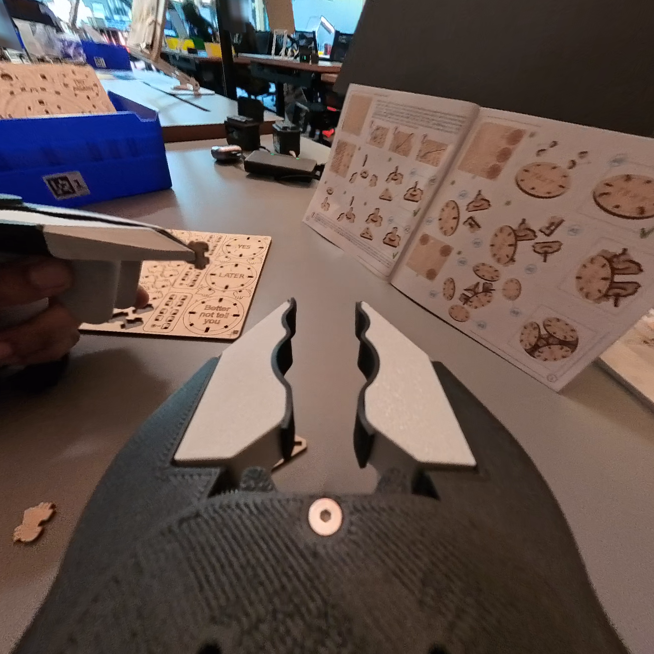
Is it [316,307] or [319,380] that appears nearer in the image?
[319,380]

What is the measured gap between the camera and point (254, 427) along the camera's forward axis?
0.07m

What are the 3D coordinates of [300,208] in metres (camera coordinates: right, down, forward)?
(-0.042, -0.190, 0.440)

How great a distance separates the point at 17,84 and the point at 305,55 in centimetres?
236.2

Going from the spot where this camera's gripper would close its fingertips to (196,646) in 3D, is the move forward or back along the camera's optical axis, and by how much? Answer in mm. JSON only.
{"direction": "back", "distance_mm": 116}

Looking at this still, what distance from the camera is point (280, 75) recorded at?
2261 mm

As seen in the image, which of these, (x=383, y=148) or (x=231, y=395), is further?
(x=383, y=148)

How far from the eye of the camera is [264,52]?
3.69 m

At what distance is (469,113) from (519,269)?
0.14 m

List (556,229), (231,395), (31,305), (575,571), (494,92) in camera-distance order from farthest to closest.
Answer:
(494,92) → (556,229) → (31,305) → (231,395) → (575,571)

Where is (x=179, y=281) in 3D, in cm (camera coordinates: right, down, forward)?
(-15.3, -4.7, 28.5)

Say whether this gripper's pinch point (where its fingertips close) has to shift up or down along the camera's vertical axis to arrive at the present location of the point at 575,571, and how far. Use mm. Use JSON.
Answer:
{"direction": "down", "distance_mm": 56}

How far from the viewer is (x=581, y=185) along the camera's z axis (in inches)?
7.74

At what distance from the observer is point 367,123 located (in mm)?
316

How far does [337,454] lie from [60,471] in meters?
0.16

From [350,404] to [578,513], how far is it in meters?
0.15

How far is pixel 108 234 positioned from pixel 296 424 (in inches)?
6.13

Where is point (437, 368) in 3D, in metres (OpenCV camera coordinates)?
(0.036, 0.014, 0.090)

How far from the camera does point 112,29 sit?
153.19 inches

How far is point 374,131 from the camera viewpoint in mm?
310

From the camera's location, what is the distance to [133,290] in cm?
18.5

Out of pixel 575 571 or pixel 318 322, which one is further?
pixel 318 322

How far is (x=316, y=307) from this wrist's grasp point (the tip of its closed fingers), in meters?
0.13

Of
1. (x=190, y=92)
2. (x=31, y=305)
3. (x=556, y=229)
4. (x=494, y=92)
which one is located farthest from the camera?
(x=190, y=92)

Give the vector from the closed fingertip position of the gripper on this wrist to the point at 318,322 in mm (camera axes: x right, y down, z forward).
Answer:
(-8, 10, 110)

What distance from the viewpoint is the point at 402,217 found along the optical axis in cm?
29.3

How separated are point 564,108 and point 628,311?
16.0cm
